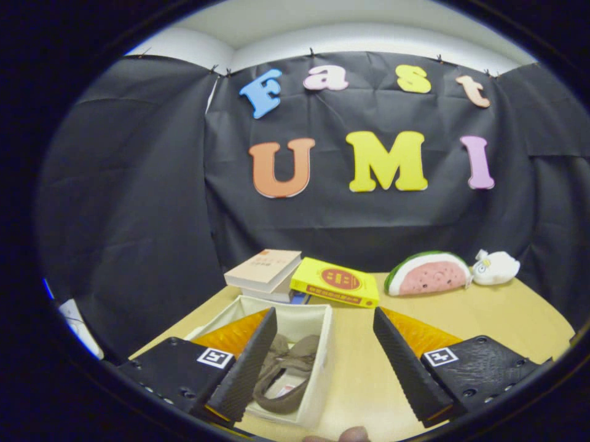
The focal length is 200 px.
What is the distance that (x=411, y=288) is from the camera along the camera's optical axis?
50.4 cm

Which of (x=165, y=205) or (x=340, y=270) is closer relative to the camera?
(x=340, y=270)

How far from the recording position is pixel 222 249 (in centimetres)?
107.6

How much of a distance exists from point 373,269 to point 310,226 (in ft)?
1.246

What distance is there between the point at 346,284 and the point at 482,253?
0.568 metres

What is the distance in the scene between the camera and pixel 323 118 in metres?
0.825

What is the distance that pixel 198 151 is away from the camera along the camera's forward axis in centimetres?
94.1

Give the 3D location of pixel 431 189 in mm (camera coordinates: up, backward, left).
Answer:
(166, -721, -597)

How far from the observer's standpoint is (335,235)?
88.5cm

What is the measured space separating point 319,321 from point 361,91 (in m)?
1.069

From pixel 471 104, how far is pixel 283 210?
48.31 inches

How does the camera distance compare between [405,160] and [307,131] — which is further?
[307,131]

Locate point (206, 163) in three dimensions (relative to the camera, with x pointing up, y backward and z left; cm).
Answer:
(36.0, -98.2, 50.5)

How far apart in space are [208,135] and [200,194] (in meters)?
0.387

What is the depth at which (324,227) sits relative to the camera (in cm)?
89.6

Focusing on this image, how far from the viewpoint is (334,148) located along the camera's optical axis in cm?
83.6

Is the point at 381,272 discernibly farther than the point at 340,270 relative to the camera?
Yes

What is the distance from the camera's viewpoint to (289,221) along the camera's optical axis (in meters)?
0.943

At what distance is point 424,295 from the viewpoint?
49.7cm

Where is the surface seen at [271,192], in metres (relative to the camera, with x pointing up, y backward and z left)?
(0.158, -0.955, 0.118)

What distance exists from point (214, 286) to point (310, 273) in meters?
0.732
